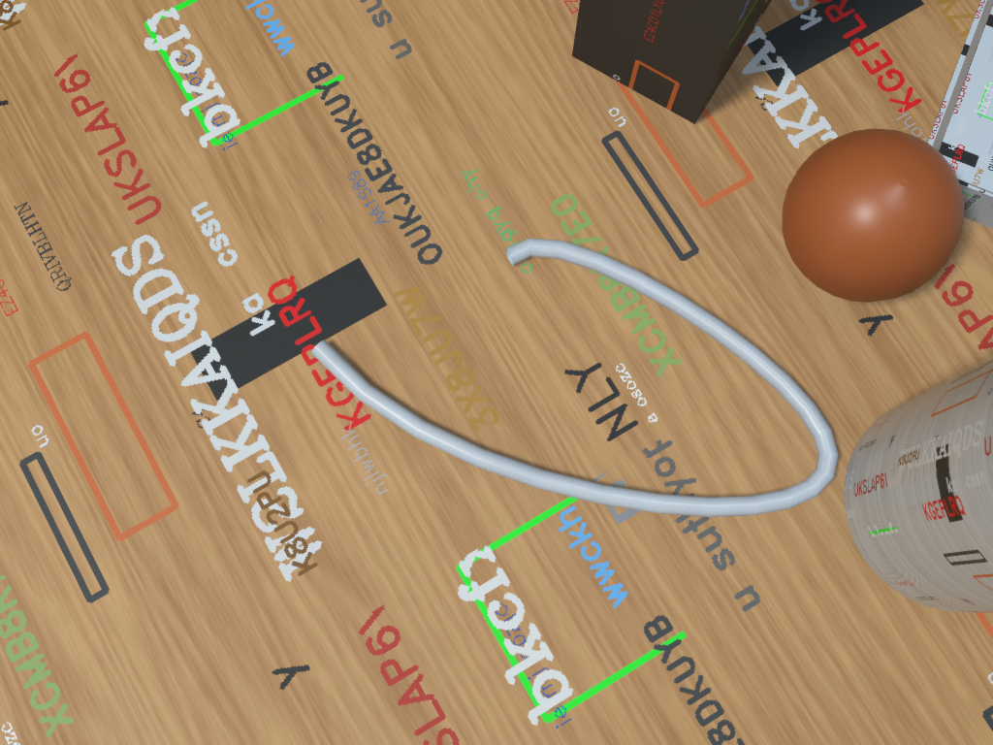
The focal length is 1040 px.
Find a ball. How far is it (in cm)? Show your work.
Pixel: (873, 214)
Edge pixels: (783, 215), (963, 215)
Span in pixels = 963 - 783 = 180 px
True span: about 5.4 cm
Distance = focal length * true span / span in pixels = 1040 * 5.4 / 180 = 31.2 cm
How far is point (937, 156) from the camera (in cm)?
32.6
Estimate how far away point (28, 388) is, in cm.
35.9
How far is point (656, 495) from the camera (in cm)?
34.6
